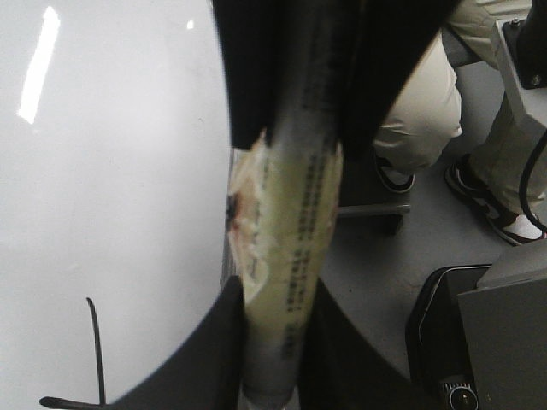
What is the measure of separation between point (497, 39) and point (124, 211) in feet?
1.136

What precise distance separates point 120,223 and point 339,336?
0.162 metres

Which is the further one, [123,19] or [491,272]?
[491,272]

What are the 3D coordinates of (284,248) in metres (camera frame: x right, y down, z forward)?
(0.002, 0.013, 0.090)

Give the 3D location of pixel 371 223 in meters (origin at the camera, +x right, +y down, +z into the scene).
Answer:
(0.258, 0.094, 1.118)

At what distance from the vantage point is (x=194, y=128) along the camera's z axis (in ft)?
0.885

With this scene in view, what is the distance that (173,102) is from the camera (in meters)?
0.266

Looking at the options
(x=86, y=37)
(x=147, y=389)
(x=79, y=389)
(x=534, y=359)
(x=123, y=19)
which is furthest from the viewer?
(x=534, y=359)

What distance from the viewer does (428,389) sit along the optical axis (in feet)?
2.714

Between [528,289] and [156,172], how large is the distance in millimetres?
591

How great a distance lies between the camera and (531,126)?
0.348 metres

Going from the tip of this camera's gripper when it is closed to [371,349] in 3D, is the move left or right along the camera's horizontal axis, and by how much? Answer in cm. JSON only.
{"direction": "right", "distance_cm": 1.8}

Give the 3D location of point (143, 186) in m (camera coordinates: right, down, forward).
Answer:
(-0.072, -0.001, 0.231)

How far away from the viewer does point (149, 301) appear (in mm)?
212

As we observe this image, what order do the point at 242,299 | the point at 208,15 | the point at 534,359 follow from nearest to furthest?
the point at 242,299 → the point at 208,15 → the point at 534,359

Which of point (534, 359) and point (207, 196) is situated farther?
point (534, 359)

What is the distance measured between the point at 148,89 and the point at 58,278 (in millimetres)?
122

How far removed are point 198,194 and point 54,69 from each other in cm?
10.0

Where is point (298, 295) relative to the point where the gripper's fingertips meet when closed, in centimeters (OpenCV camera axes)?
(0.6, -0.9, -2.3)

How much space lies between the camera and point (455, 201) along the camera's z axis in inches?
44.22

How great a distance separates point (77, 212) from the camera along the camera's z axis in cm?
20.3

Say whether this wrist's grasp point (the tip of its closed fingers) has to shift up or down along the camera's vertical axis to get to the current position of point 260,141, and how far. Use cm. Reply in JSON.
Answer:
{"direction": "up", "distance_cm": 4.3}

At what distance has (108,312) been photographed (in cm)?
19.7

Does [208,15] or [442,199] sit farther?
[442,199]

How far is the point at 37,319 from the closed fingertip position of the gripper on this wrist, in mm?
117

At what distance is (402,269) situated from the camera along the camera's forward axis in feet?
3.459

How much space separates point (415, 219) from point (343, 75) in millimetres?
1097
